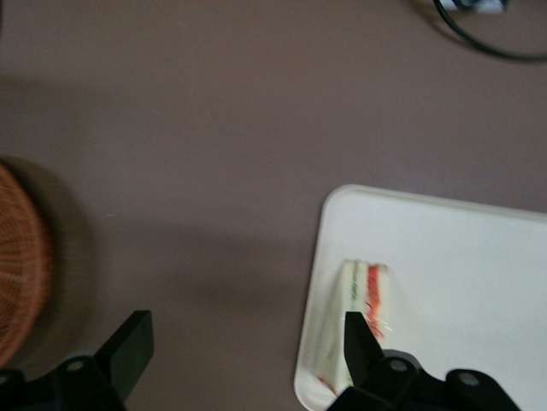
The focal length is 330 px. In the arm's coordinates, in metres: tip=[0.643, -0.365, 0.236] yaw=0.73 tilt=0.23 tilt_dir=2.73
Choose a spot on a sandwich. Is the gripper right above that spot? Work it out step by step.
Sandwich: pixel (361, 288)
Spot straight below the gripper: (284, 262)
Offset right in the image: about 0.085 m
Offset up in the image: about -0.026 m
Image right, in the arm's axes = (cos(yaw), sin(yaw)) = (cos(0.73), sin(0.73)) = (0.745, 0.667)
Image up, in the arm's axes = (-sin(yaw), cos(yaw)) = (-0.667, 0.745)
Move = offset right * image right + offset up * image up = 0.085 * (0.745, 0.667) + (-0.026) * (-0.667, 0.745) = (0.081, 0.037) m
Goal = tip + move = (0.643, -0.365) + (0.081, 0.037) = (0.724, -0.328) m
Length of the move = sqrt(0.081^2 + 0.037^2) = 0.089 m
Lined up (within 0.02 m)? 0.089 >= 0.02, so no
